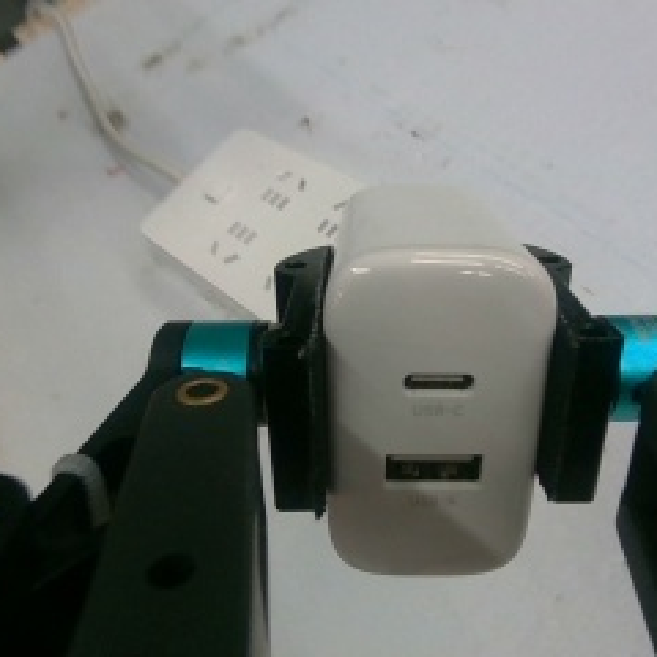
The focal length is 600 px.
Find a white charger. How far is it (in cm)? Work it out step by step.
Position in the image: (439, 316)
Opposite edges: (329, 380), (543, 380)
Span in the image = 543 - 329 = 214 px
True span ≈ 3.2 cm
Depth = focal length × true span / span in the image = 600 × 3.2 / 214 = 9.0 cm
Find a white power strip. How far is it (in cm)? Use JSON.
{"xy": [255, 209], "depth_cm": 30.8}
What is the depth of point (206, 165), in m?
0.334
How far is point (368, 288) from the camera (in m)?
0.084
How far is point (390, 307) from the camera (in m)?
0.084
